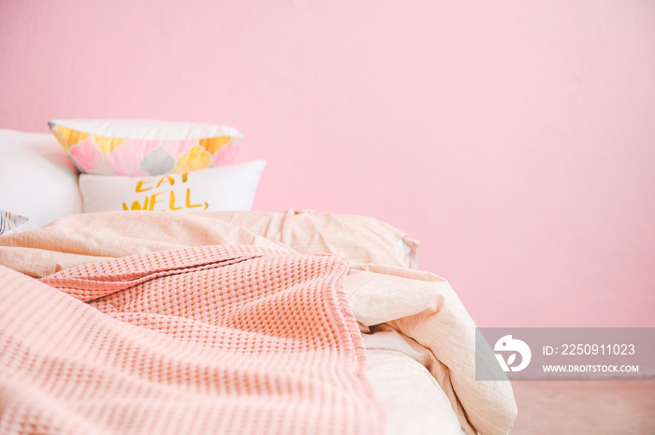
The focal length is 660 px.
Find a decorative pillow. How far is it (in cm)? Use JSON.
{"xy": [145, 146], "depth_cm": 160.5}
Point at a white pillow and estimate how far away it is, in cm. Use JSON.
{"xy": [175, 190], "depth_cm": 149.3}
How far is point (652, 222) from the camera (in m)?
1.87
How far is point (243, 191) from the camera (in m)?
1.57
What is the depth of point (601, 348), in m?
1.93
